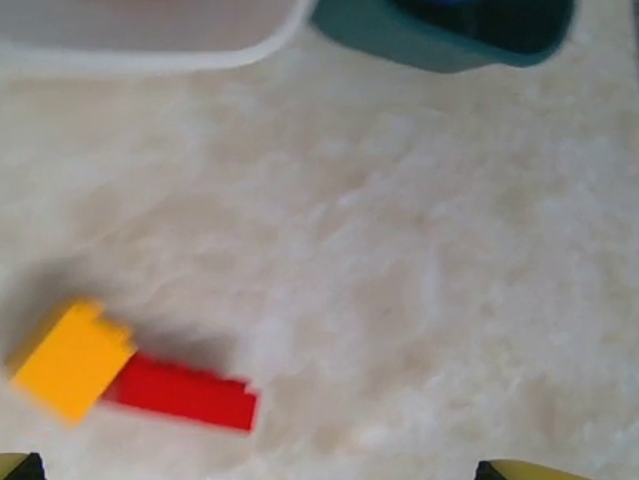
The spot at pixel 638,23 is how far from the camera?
The photo places the spot at pixel 638,23 at a depth of 22.8 inches.

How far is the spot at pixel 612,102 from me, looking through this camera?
From where the picture was taken, the spot at pixel 612,102 is about 19.3 inches away.

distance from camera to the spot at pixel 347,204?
The spot at pixel 347,204 lies at roughly 13.7 inches from the camera.

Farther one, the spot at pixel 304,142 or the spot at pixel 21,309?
For the spot at pixel 304,142 versus the spot at pixel 21,309, the deeper object is the spot at pixel 304,142.

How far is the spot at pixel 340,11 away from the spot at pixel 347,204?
The distance of the spot at pixel 340,11 from the spot at pixel 347,204 is about 4.0 inches.

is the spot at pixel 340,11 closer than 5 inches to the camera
no

